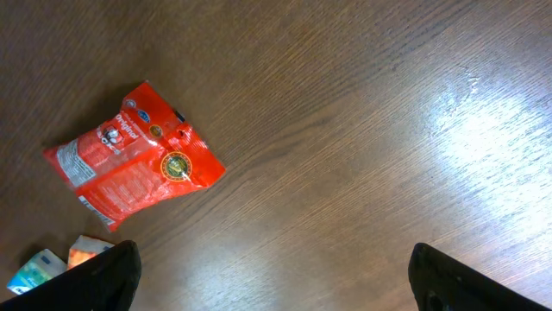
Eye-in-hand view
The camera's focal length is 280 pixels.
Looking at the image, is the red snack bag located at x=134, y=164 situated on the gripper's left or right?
left
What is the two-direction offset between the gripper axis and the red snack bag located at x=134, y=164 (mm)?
130 millimeters to the left, then 44 millimeters down
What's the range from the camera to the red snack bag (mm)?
257 millimeters
